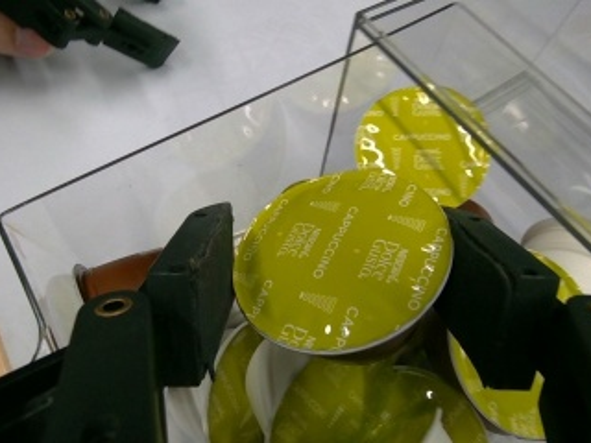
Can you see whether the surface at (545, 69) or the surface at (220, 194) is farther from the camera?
The surface at (545, 69).
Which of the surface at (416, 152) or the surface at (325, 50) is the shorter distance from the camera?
The surface at (416, 152).
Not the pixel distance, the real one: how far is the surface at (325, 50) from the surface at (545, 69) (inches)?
6.4 inches.
